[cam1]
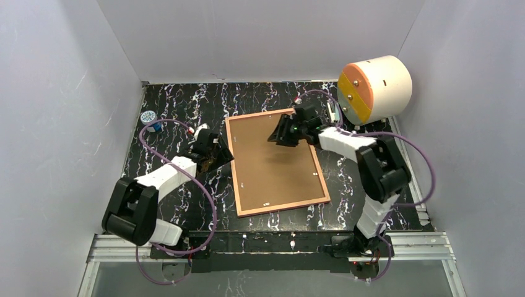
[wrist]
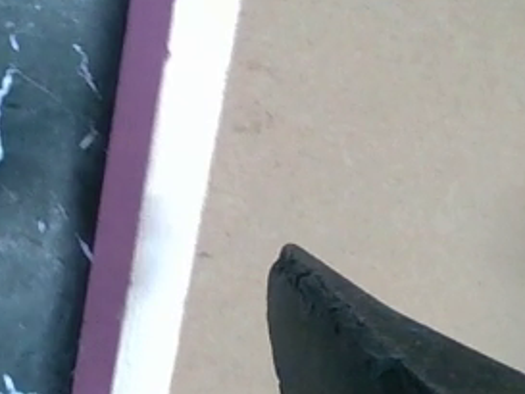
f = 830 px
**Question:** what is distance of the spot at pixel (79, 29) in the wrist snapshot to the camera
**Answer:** I'd say 17.1cm.

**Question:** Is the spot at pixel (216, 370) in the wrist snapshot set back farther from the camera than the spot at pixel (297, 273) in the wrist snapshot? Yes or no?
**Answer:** yes

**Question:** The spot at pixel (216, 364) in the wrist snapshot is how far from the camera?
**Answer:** It's roughly 20.8cm from the lens.

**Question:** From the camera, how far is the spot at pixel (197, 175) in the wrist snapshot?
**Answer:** It's roughly 18.7cm from the lens.

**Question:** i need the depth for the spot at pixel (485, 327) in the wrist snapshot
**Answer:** The camera is 25.8cm from the spot at pixel (485, 327) in the wrist snapshot.

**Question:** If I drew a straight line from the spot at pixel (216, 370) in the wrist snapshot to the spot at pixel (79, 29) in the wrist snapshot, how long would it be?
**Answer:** Roughly 9.0cm.

